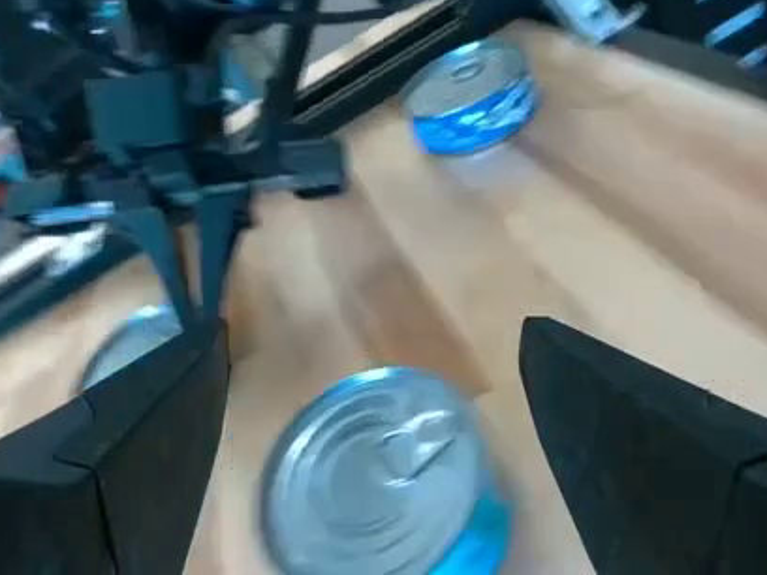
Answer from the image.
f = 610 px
the blue-labelled tin @ <470, 94> - width = 75 mm
the silver-lidded tin @ <384, 502> / the blue-labelled tin @ <470, 94> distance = 259 mm
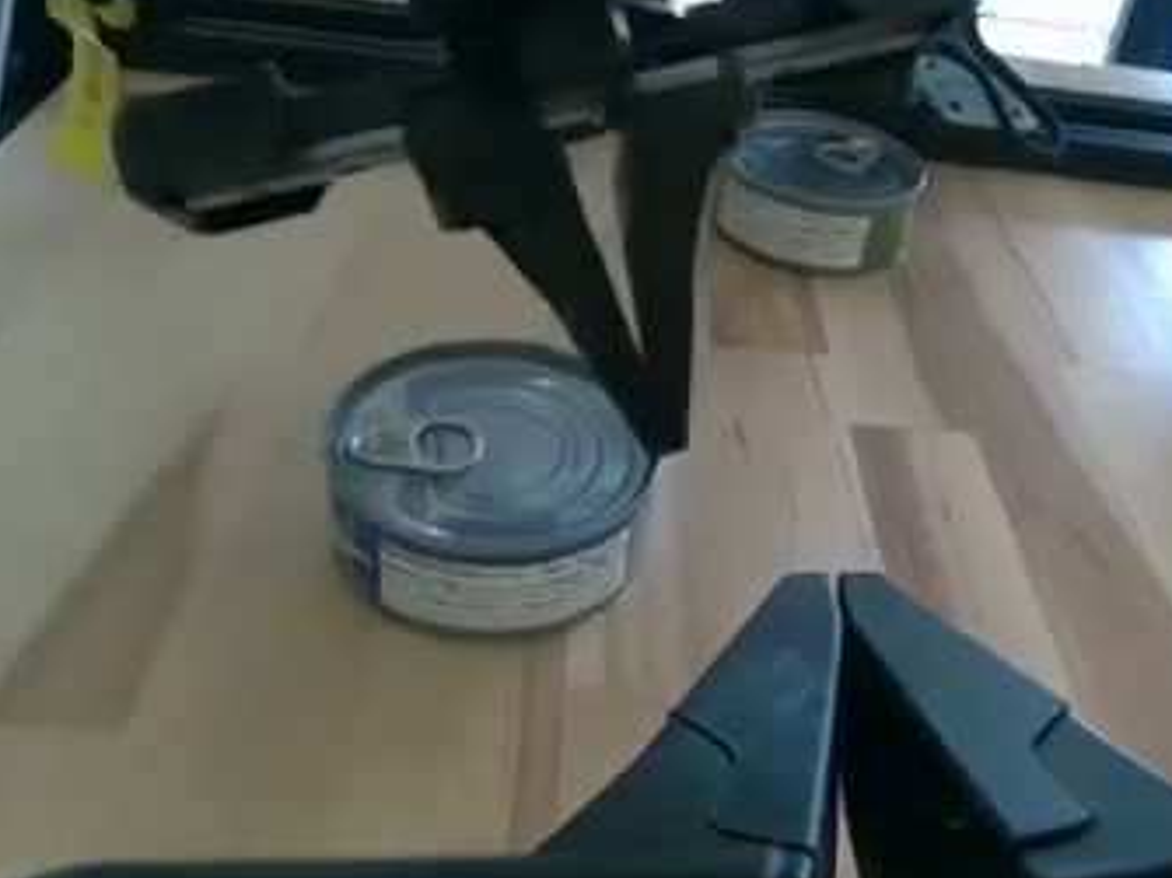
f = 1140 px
the albacore tuna can @ <488, 459> - width = 75 mm
the silver-lidded can @ <823, 180> / the albacore tuna can @ <488, 459> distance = 226 mm
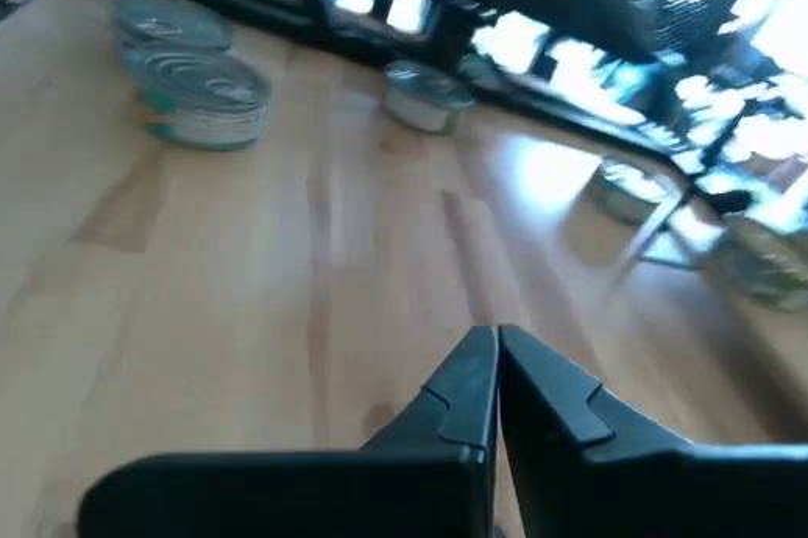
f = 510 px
the can @ <429, 100> - width = 78 mm
the can @ <429, 100> / the silver lid @ <411, 77> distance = 43 mm
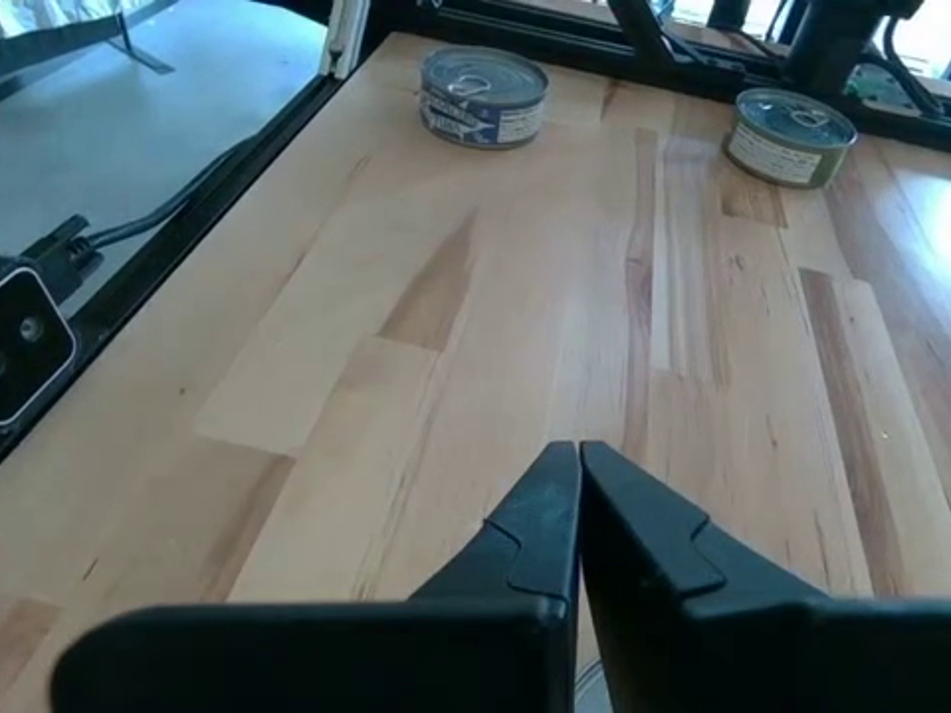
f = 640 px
the silver-lidded can @ <482, 96> - width = 77 mm
the silver-lidded can @ <482, 96> / the albacore tuna can @ <791, 139> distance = 209 mm
